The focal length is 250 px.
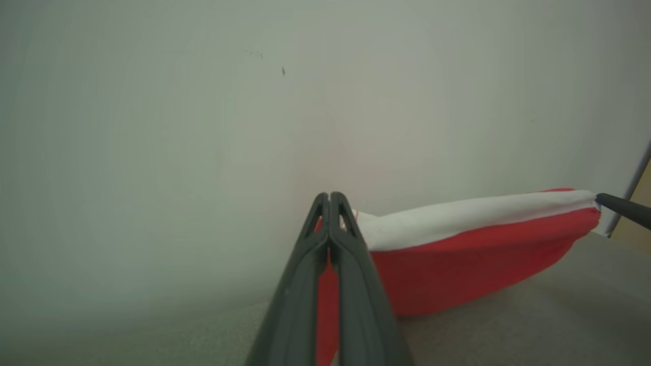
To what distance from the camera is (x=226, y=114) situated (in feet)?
1.04

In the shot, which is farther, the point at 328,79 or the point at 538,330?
the point at 328,79

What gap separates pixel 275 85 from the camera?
0.33 m

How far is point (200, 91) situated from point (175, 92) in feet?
0.09

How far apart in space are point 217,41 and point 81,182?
23.3 cm

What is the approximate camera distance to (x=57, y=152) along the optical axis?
0.848ft

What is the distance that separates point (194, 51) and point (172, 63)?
29mm

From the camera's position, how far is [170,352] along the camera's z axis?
0.17 metres

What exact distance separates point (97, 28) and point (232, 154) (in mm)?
193

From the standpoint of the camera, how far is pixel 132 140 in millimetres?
284

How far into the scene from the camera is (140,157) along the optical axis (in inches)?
11.50

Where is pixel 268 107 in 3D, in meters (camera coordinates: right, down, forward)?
(-0.077, -0.119, 0.335)

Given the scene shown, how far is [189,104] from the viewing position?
29.9cm

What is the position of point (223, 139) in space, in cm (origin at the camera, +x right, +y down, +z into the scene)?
(-13.5, -7.3, 32.5)

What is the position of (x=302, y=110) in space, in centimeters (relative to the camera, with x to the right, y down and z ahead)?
(-3.1, -12.1, 35.4)

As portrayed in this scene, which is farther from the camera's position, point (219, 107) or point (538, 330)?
point (219, 107)

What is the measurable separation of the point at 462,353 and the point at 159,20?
0.45 m

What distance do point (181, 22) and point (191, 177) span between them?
0.607ft

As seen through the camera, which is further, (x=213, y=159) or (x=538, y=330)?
(x=213, y=159)

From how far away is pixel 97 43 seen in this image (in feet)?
0.82

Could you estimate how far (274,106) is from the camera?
338 mm
